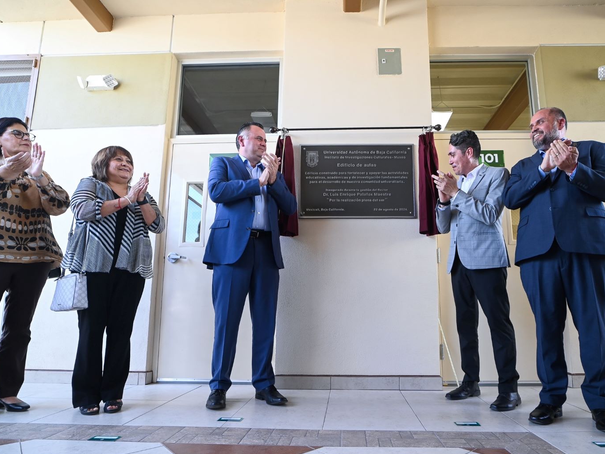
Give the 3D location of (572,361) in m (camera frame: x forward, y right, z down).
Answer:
(2.96, 2.01, 1.00)

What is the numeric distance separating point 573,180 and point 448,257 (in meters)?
0.86

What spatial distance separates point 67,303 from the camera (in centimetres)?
206

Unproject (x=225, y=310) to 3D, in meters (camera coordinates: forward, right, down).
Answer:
(2.36, -0.43, 0.47)

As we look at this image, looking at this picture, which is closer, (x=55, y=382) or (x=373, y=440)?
(x=373, y=440)

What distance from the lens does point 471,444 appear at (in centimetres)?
152

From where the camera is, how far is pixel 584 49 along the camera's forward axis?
3.43m

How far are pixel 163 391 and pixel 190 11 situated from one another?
3.14 metres

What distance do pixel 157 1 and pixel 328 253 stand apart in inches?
102

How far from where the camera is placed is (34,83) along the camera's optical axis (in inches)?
149

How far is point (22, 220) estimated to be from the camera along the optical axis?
2259 mm

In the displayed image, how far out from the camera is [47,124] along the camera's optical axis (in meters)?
3.70

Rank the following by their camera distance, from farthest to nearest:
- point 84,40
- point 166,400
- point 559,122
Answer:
point 84,40 > point 166,400 > point 559,122

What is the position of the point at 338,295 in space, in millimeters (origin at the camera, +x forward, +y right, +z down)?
(3038, 270, 509)

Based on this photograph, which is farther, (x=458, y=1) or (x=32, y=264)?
(x=458, y=1)

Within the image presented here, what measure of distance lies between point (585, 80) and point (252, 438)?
3696 mm

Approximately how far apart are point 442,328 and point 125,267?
225 cm

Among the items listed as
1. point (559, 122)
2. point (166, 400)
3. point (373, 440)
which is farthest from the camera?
point (166, 400)

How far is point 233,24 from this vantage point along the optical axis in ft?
12.2

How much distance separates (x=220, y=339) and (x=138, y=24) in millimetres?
3015

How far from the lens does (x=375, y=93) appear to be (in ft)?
10.9

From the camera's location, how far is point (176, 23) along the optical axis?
3790 mm

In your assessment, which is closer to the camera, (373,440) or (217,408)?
(373,440)
